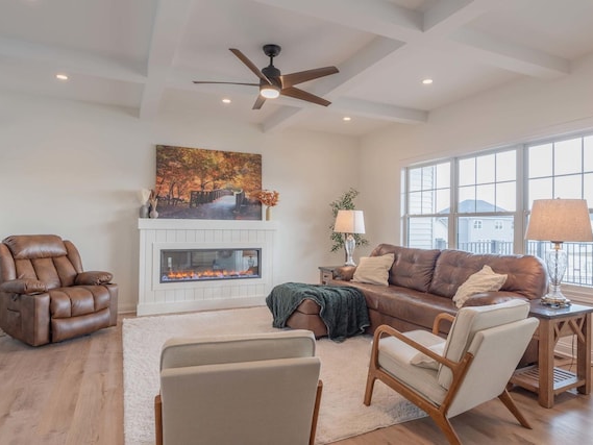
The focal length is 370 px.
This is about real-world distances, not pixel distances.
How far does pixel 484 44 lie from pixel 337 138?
3650mm

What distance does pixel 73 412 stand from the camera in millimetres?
2444

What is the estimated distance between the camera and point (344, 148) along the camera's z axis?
676 centimetres

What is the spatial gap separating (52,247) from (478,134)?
211 inches

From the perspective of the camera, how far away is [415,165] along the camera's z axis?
5.74 m

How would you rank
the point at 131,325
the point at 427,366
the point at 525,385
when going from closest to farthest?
the point at 427,366 → the point at 525,385 → the point at 131,325

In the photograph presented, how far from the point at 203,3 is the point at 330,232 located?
14.6 ft

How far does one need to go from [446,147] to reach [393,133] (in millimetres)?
1146

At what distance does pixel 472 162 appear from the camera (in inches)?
194

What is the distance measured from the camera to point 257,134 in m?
6.06

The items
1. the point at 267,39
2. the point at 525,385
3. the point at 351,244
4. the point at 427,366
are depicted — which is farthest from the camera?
the point at 351,244

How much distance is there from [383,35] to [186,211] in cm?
366

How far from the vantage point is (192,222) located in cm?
539

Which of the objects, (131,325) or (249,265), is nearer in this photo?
(131,325)

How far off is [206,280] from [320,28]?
380 centimetres

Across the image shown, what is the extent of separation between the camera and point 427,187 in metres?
5.65

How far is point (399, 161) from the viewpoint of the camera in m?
5.93

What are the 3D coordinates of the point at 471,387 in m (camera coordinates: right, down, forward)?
(0.97, 0.91, 2.05)

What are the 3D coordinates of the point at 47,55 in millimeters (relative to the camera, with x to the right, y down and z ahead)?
(-2295, -1537, 3440)

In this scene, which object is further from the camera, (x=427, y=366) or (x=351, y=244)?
(x=351, y=244)

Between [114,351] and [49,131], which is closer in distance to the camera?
[114,351]

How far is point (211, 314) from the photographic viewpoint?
16.6ft

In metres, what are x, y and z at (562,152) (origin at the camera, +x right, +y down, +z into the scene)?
(2.81, -0.74, 3.91)
